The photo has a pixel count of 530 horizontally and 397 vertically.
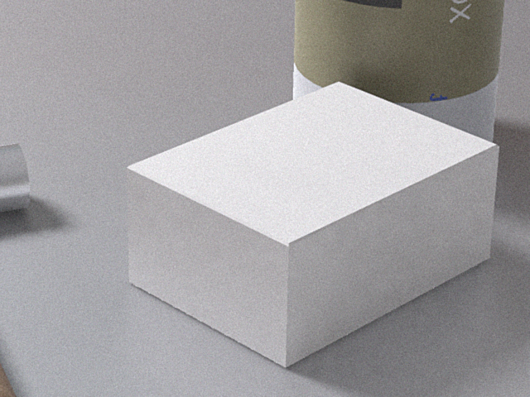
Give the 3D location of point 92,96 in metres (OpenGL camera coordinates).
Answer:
(-0.080, 0.047, -0.823)

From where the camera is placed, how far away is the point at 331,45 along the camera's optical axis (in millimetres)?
725

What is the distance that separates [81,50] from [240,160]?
0.789 feet

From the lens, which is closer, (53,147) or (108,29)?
(53,147)

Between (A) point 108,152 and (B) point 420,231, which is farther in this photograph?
(A) point 108,152

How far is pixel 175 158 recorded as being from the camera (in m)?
0.653

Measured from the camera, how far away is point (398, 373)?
617 mm

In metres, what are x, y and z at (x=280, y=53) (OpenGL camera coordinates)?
(0.008, 0.072, -0.873)

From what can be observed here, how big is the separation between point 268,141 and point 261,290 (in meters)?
0.076

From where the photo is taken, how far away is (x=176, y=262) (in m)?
0.644

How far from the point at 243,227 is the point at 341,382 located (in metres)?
0.064

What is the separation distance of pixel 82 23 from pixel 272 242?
0.333 meters

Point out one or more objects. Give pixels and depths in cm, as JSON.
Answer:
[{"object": "box", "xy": [310, 218], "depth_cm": 61.2}]

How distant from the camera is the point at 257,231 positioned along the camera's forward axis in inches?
23.83

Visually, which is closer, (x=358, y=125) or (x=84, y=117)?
(x=358, y=125)

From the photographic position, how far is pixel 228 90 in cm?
83.1

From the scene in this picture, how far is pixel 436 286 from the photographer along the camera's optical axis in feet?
2.197

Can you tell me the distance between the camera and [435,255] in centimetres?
66.2
